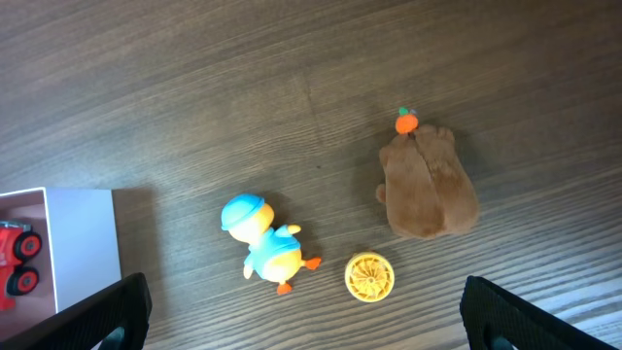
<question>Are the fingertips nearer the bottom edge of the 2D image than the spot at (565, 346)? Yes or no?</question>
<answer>No.</answer>
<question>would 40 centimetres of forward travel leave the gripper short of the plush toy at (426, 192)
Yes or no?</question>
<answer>No.</answer>
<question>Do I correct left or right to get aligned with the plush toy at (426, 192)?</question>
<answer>That's right.</answer>
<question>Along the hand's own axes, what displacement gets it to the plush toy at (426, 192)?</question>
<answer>It's 10.1 centimetres right, 5.7 centimetres down and 17.1 centimetres forward.</answer>
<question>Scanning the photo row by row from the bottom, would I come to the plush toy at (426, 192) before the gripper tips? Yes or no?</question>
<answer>No.</answer>
